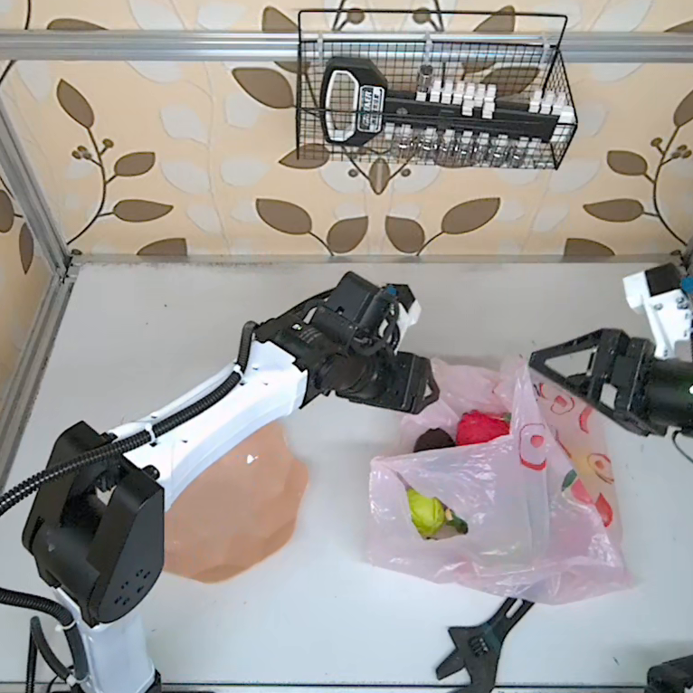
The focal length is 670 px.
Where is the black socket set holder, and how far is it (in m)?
(358, 104), 0.854 m
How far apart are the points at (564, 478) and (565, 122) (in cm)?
44.3
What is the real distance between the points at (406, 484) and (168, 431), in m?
0.388
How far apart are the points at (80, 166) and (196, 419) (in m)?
0.746
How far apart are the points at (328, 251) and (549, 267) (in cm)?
40.8
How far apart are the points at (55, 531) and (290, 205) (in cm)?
77.6
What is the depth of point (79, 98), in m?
1.016
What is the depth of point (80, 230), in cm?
123.2
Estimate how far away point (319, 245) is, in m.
1.244
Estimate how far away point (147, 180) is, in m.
1.129
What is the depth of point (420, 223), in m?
1.209
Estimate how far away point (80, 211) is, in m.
1.194
